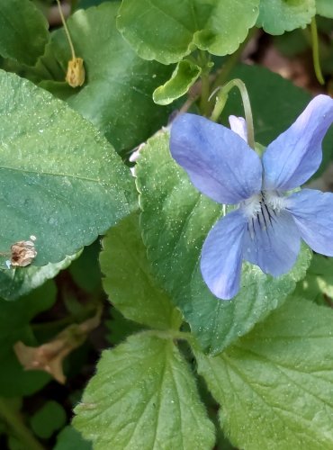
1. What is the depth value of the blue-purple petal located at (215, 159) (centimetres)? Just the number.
14.2
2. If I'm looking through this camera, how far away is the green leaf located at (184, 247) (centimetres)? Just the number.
16.0
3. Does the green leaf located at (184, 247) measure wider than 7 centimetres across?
No
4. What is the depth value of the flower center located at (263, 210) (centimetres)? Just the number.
15.2
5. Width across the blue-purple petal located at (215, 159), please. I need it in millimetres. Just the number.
8
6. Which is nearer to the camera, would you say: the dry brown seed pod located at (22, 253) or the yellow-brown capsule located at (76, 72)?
dry brown seed pod
